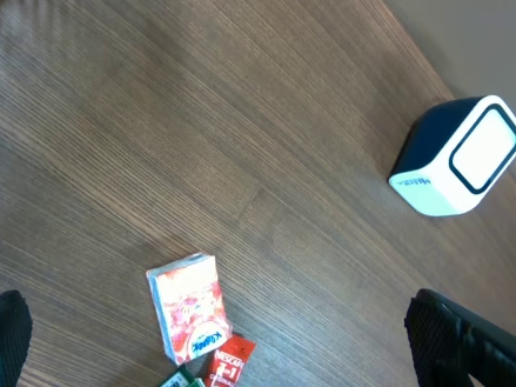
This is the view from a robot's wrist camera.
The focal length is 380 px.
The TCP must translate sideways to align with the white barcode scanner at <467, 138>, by 10.0 inches to the right.
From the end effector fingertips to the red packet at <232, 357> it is 10.7 inches.
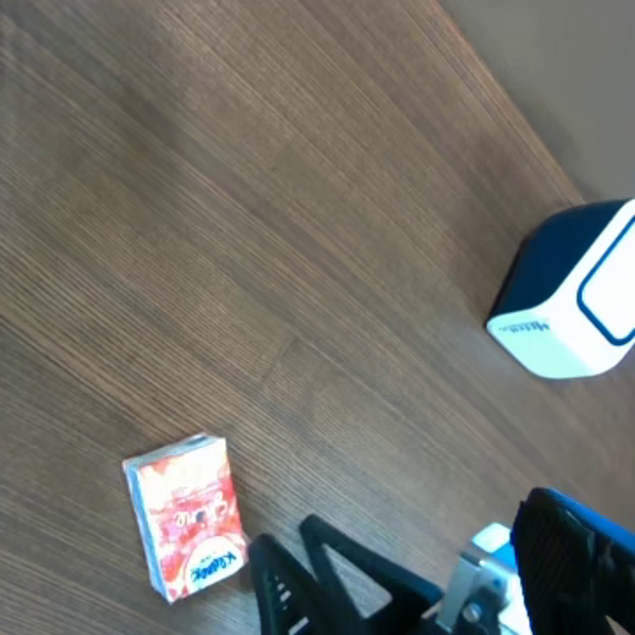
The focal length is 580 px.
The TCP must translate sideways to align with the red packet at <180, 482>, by 1.1 inches to the left.
